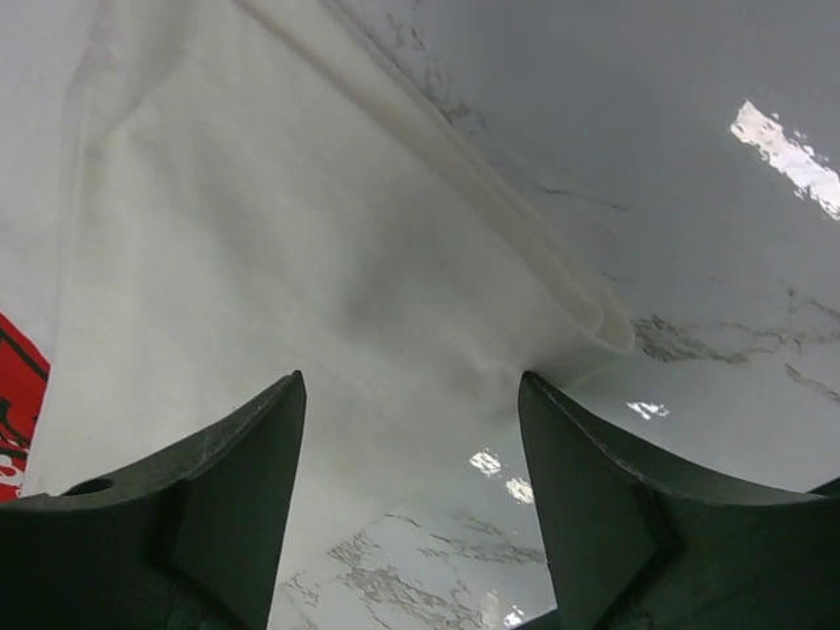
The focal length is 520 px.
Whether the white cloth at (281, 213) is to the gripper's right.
Nope.

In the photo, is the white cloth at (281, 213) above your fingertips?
Yep.

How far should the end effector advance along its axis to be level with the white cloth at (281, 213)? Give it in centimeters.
4.8 cm.

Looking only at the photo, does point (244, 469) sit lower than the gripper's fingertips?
Yep.

